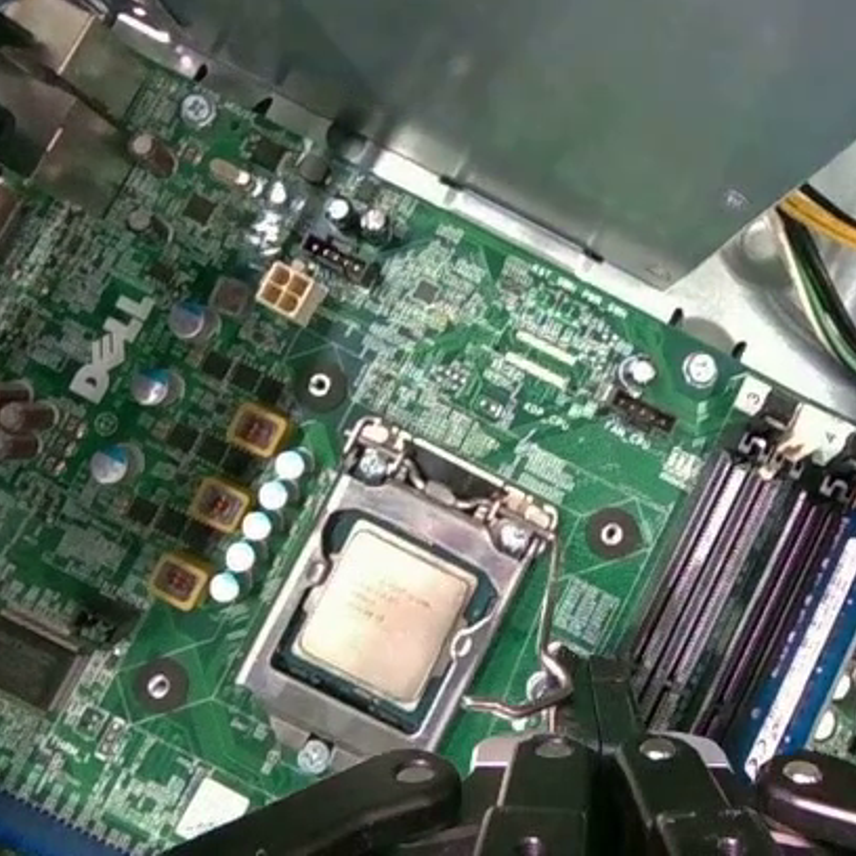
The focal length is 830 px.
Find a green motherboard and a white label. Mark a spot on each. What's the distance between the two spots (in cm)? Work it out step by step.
Green motherboard: at (59, 636), depth ≈ 18.2 cm
White label: at (91, 382), depth ≈ 18.8 cm
Gap in the image plane ≈ 5.6 cm
Depth gap = 18.8 − 18.2 = 0.6 cm
Distance = √(gap in the image plane² + depth gap²) = √(5.6² + 0.6²) = 5.6 cm
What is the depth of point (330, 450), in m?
0.190
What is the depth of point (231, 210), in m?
0.193
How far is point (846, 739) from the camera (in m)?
0.189
